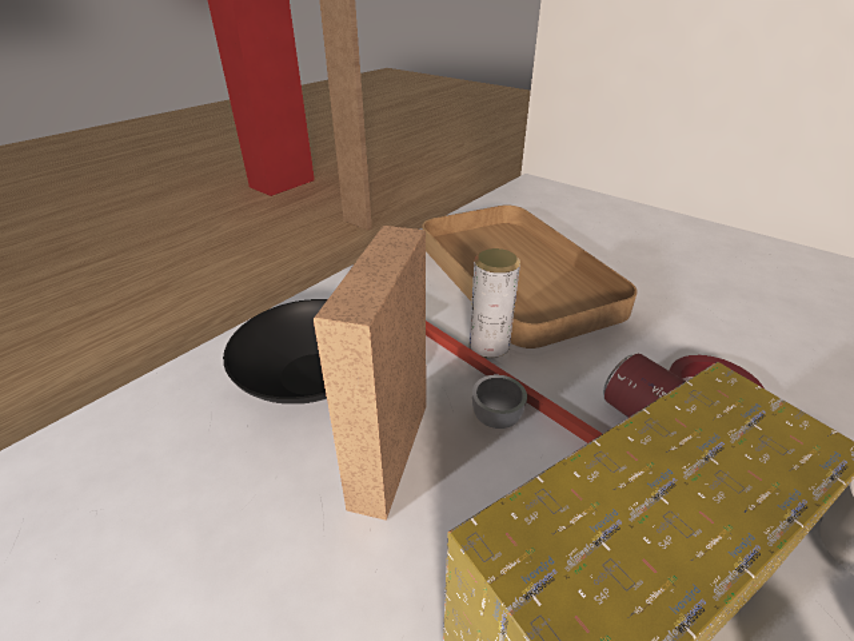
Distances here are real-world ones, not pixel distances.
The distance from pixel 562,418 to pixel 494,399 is 0.077 m.
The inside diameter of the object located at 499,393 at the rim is 0.051 m.
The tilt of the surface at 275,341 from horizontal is 38°.
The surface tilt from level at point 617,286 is 89°.
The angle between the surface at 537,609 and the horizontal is 0°.
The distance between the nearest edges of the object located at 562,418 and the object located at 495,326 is 0.008 m.
